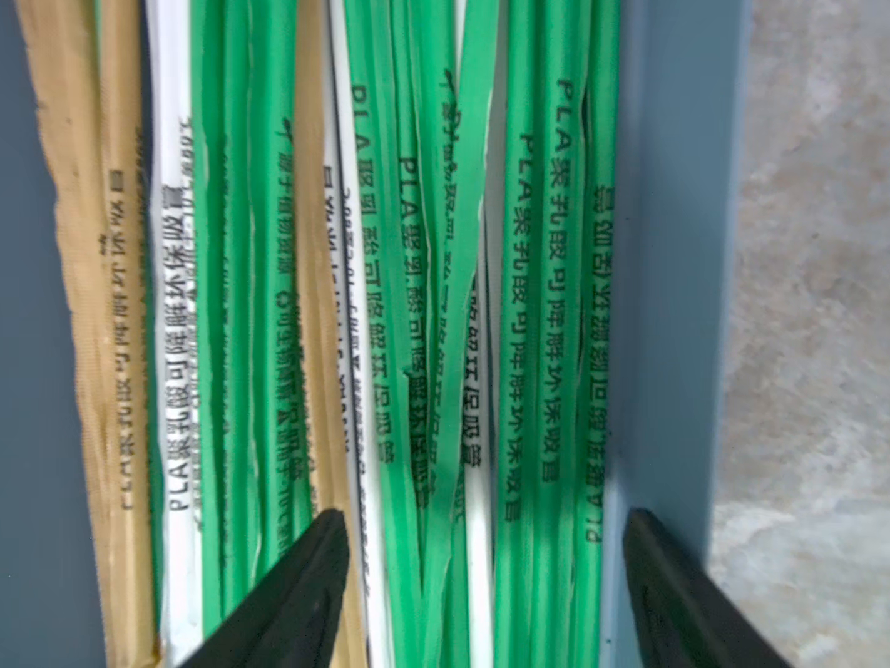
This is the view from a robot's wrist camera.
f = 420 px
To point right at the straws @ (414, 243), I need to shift 2 cm left and 5 cm up.
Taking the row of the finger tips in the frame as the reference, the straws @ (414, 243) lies above it.
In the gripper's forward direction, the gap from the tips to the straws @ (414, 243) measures 4 cm.
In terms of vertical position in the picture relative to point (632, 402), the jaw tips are further down.
